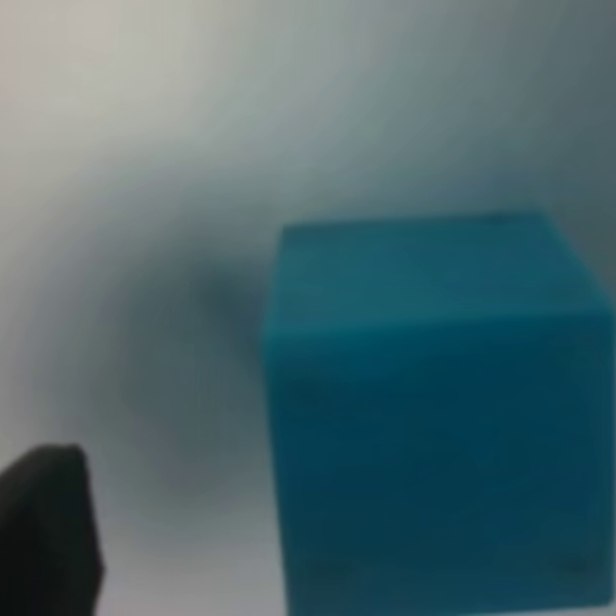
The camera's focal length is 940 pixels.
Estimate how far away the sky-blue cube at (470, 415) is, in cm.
10.6
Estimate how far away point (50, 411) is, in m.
0.15
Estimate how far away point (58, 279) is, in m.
0.14
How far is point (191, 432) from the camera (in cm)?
14.8
